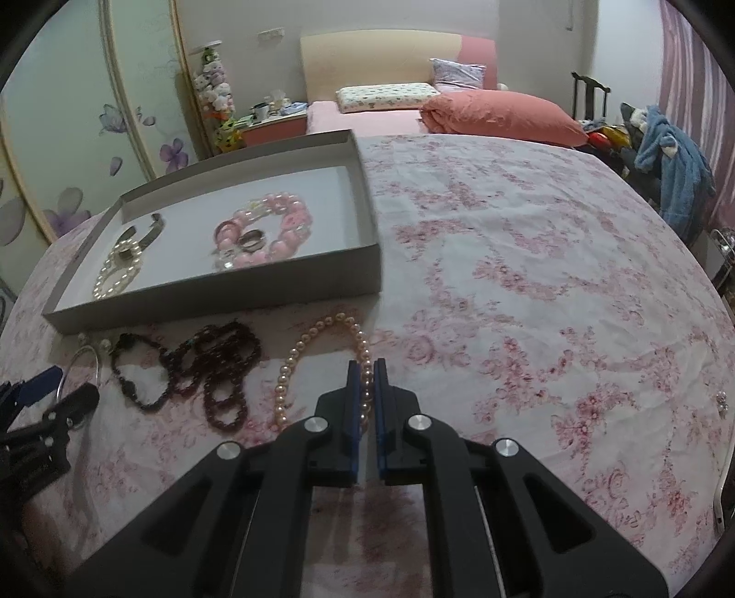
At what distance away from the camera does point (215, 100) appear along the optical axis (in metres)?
1.381

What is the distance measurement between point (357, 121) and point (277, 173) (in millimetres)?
1305

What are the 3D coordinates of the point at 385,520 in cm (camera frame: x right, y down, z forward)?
(0.8, 8.7, 8.7)

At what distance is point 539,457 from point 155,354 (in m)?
0.221

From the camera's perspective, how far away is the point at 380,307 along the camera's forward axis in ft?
0.506

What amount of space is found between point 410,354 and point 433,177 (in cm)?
18.8

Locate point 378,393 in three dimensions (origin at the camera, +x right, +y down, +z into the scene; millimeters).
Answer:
(4, 31, 92)

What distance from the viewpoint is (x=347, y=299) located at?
0.520ft

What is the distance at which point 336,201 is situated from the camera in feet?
0.736

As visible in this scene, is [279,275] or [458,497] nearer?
[458,497]

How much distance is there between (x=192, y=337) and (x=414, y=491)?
0.144 m

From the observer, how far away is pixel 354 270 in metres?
0.142

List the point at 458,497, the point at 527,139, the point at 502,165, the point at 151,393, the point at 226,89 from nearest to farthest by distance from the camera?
the point at 458,497 → the point at 151,393 → the point at 502,165 → the point at 527,139 → the point at 226,89

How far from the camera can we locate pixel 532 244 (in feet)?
0.598

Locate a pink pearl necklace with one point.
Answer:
(291,363)

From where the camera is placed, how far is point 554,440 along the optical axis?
0.098 m

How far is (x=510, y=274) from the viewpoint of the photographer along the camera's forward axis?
0.164 metres
